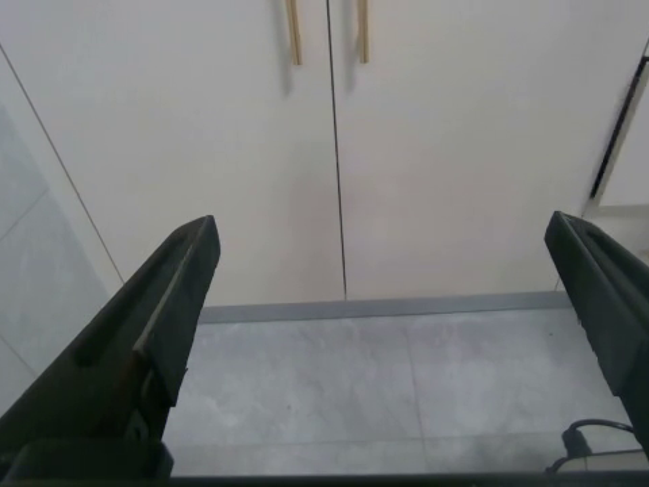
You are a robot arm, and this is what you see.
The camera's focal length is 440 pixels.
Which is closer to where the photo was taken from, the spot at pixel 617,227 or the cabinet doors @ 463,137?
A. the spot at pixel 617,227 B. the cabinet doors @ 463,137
B.
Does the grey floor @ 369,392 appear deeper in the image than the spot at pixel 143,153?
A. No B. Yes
B.
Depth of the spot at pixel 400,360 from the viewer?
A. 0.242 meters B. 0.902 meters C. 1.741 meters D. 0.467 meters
B.
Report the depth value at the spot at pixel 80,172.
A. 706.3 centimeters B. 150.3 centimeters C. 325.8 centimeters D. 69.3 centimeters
D.
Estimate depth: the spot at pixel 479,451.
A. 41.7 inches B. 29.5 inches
B.
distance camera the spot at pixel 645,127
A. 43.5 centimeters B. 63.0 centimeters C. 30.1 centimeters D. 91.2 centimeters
B.
